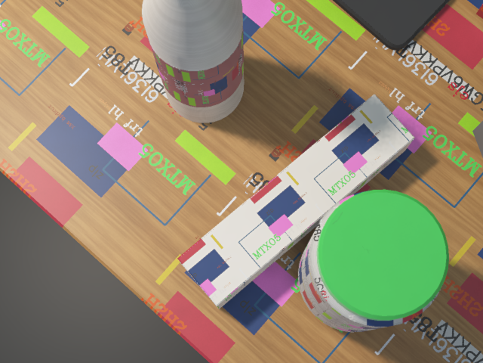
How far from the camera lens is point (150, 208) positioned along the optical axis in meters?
0.600

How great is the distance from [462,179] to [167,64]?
0.242m

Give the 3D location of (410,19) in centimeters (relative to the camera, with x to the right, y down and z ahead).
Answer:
(12.8, -12.3, 62.0)

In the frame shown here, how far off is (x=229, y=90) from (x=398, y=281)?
0.190 meters

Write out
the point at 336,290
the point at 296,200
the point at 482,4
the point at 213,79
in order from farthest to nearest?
the point at 482,4 → the point at 296,200 → the point at 213,79 → the point at 336,290

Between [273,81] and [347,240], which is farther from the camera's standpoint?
[273,81]

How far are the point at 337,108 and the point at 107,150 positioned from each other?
176mm

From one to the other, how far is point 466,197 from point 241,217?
171mm

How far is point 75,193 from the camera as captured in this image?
603 millimetres

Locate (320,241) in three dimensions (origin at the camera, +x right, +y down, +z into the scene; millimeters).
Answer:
(44, 33, 450)

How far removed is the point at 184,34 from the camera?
46.1 cm

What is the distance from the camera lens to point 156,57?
0.511 metres

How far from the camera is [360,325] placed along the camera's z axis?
472 mm

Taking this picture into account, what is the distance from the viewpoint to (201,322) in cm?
58.2

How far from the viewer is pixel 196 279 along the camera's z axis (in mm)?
549

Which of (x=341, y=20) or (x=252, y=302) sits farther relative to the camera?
(x=341, y=20)

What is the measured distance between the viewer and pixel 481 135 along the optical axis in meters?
0.594
